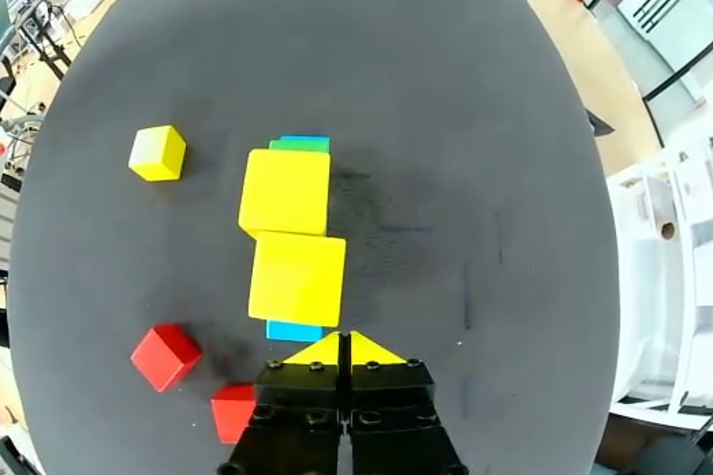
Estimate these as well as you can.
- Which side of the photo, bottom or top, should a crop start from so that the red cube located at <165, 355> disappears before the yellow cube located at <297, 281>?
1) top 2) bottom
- 2
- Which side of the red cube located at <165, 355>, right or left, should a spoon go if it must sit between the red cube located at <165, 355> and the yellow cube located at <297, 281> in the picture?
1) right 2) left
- 1
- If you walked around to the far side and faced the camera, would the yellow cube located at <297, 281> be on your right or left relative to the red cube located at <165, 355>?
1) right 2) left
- 2
